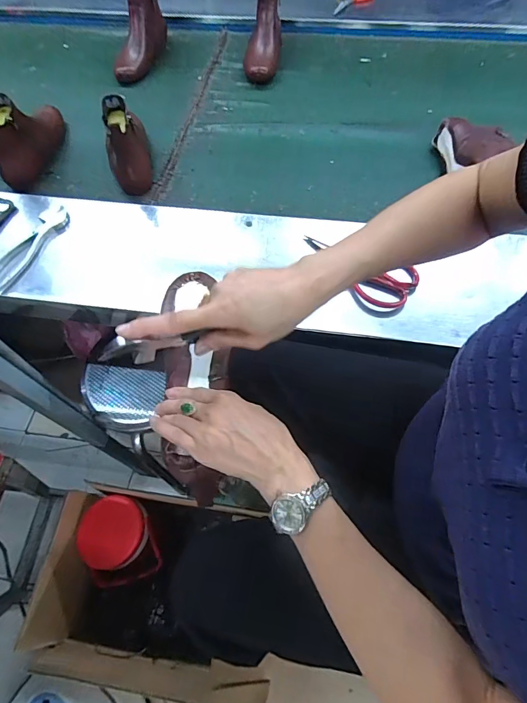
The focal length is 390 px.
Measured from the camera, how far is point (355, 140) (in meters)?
0.812

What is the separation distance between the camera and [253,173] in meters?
0.782

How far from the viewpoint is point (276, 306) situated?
333mm

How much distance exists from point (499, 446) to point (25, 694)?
1.307 m

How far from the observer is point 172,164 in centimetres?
80.9

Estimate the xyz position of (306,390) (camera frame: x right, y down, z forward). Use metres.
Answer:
(0.064, 0.054, 0.587)

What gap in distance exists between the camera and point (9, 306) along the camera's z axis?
67.0 cm

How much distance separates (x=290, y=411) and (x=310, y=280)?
0.289 m

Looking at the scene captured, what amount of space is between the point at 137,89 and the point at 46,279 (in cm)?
57.2

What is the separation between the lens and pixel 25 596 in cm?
108.2

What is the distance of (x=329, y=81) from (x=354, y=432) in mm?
855

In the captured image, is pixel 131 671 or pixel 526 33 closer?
pixel 131 671

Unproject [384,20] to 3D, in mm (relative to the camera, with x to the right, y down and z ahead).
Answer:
(330, -911, 995)

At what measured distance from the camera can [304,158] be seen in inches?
31.17

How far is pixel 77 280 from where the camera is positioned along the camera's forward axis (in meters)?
0.659

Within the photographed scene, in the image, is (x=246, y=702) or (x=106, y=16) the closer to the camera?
(x=246, y=702)

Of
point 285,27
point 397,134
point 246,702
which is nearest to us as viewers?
point 246,702

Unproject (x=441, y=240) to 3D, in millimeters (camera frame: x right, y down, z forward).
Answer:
(164, -104, 348)

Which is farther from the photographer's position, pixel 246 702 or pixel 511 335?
pixel 246 702

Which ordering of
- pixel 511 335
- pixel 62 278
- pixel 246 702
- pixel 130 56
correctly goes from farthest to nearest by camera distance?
pixel 130 56
pixel 246 702
pixel 62 278
pixel 511 335

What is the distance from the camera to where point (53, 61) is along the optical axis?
1002mm

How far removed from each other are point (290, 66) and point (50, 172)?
2.073 ft

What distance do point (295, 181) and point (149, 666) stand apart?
1.011m
